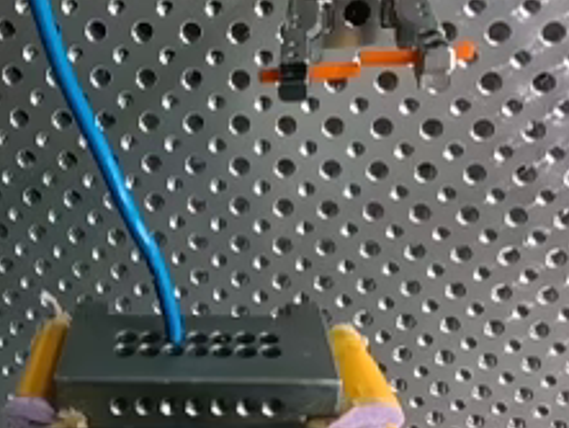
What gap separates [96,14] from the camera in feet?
1.040

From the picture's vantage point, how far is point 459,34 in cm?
31.6

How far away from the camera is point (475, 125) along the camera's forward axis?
0.338 meters

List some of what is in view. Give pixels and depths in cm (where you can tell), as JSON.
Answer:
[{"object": "clip post", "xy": [354, 29], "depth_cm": 19.2}, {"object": "blue cable", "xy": [83, 122]}]

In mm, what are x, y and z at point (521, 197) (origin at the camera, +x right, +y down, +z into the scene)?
(101, -7, 349)

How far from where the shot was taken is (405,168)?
345mm

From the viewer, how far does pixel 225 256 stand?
37.2 centimetres

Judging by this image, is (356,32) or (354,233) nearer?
(356,32)

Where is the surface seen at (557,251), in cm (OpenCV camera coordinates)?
(12.0, 1.7, 36.4)

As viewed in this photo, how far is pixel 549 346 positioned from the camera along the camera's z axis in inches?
15.22

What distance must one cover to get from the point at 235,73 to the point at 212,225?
0.243 ft

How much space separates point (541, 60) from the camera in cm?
32.0

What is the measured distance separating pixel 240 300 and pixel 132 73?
0.408 feet

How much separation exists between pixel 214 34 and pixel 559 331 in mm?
212

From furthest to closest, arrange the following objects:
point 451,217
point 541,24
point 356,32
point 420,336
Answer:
1. point 420,336
2. point 451,217
3. point 541,24
4. point 356,32

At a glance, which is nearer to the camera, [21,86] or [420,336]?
[21,86]

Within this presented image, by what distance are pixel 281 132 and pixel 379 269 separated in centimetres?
8.2

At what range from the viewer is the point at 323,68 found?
0.520 ft
